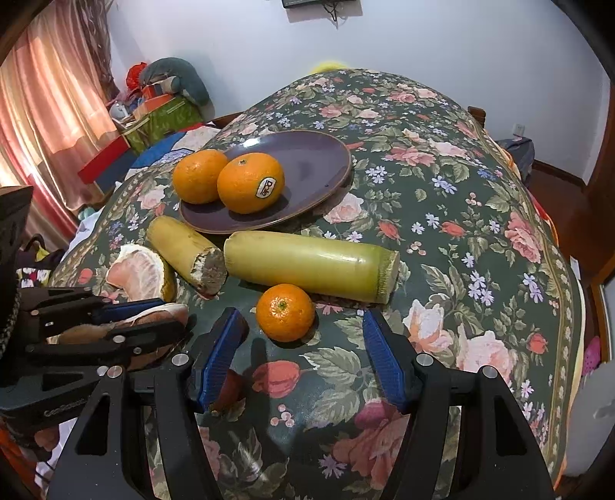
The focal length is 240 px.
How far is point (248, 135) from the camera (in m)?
0.436
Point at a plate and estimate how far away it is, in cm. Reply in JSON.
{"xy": [314, 160], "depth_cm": 25.4}
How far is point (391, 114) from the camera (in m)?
0.344
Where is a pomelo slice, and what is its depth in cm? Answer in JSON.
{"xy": [139, 271], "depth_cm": 17.9}
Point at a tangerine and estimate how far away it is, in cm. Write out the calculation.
Location: (285, 309)
Endpoints: (264, 292), (305, 333)
Apparent span = √((305 − 264)² + (333 − 292)²) = 58 px
Physical span ≈ 3.3 cm
Distance = focal length × physical span ÷ apparent span = 240 × 3.3 ÷ 58 = 13.7 cm
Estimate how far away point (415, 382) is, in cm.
6.5
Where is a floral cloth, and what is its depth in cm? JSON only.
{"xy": [487, 290], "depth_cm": 13.8}
